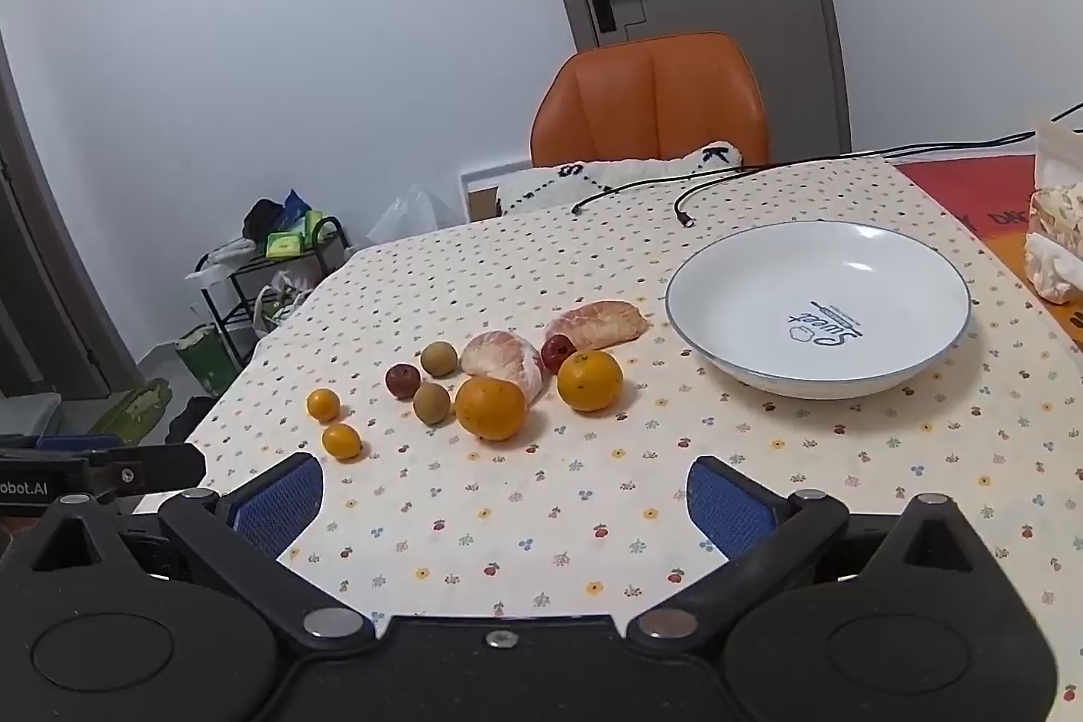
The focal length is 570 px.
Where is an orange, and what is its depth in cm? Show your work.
Pixel: (492, 409)
Opposite edges: (454, 401), (525, 416)
Span in the image = √((525 − 454)² + (416 − 401)²) = 73 px
Actual span ≈ 4.4 cm
Depth = focal length × actual span / span in the image = 570 × 4.4 / 73 = 34.4 cm
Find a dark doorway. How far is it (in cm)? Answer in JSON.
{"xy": [17, 281], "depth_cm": 225.8}
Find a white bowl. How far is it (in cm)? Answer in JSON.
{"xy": [801, 309], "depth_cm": 36.8}
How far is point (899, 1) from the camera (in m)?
1.016
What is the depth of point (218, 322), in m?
2.190
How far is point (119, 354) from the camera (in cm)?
242.0
